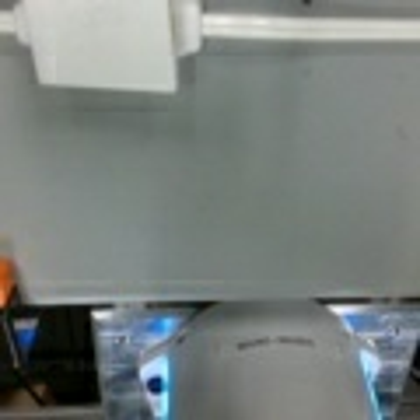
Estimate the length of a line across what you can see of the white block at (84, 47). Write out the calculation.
Real span: about 4.2 cm
Edge pixels: (29, 47), (169, 47)
Apparent span = 169 - 29 = 140 px
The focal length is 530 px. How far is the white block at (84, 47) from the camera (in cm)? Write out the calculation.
Depth = focal length * real span / apparent span = 530 * 4.2 / 140 = 15.9 cm
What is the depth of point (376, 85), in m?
0.198
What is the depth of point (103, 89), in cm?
19.1
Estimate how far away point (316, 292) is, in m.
0.250
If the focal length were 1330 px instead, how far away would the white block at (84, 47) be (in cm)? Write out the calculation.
Depth = focal length * real span / apparent span = 1330 * 4.2 / 140 = 39.9 cm
